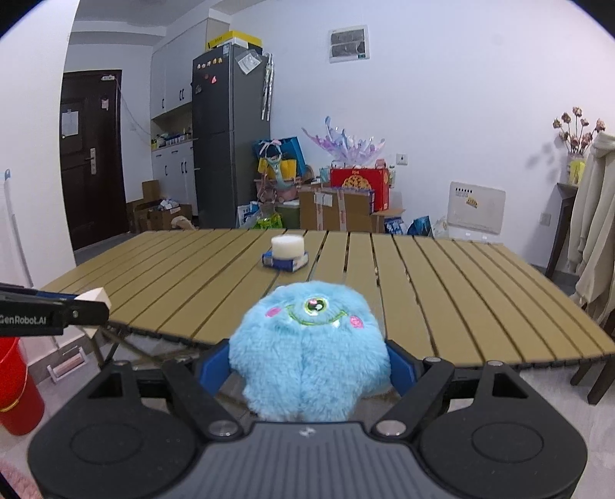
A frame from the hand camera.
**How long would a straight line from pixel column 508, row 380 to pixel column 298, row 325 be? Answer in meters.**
0.088 m

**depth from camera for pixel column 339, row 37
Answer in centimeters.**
179.6 cm

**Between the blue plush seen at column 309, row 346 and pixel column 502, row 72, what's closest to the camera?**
the blue plush seen at column 309, row 346

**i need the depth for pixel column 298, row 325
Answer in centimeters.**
12.5 cm

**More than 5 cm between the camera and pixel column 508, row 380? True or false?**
true

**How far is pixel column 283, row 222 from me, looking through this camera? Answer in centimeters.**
238.1 cm

